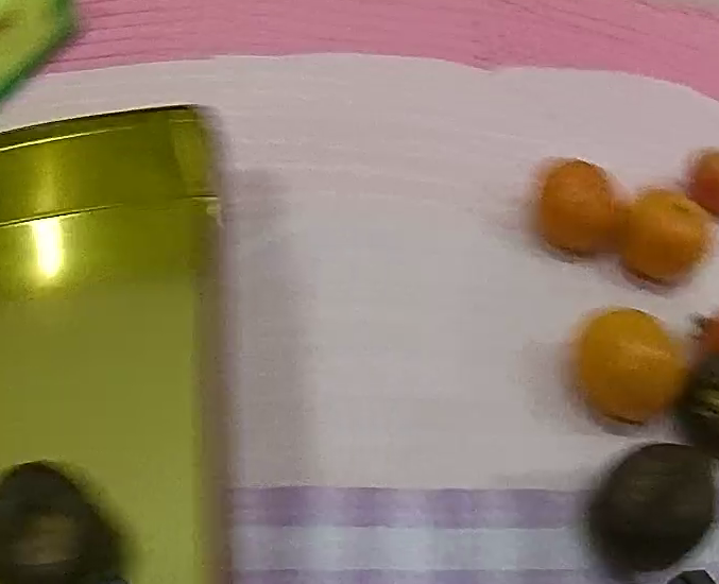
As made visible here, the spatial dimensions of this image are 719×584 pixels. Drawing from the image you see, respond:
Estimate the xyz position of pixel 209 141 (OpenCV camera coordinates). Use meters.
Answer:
(-0.052, -0.053, 0.220)

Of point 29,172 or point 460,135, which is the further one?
point 460,135

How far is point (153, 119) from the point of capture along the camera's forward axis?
0.765ft

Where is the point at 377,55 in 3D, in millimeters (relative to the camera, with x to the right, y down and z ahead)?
(9, -133, 349)

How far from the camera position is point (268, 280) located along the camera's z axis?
0.243m

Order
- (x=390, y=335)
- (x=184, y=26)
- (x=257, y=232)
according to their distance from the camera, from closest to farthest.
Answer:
(x=390, y=335) < (x=257, y=232) < (x=184, y=26)

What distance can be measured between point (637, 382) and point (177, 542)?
0.491 feet

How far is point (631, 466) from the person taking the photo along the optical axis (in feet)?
0.574

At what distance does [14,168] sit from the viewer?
0.782ft

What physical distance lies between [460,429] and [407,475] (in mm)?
24

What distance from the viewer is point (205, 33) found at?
369 mm

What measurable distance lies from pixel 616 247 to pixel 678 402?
81mm

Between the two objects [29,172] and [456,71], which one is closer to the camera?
[29,172]

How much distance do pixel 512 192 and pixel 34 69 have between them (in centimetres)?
28.7

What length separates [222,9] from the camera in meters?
0.390

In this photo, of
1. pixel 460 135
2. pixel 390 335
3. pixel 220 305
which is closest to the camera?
pixel 220 305

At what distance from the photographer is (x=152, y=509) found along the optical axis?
0.183 metres

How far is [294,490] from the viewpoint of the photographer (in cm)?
19.0

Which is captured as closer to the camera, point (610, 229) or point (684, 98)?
point (610, 229)

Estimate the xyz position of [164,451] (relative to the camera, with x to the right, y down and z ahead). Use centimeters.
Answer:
(-6.2, 4.9, 19.5)

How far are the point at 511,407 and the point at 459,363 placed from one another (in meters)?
0.024

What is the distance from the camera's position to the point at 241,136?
29.9 centimetres

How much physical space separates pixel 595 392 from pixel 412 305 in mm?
73
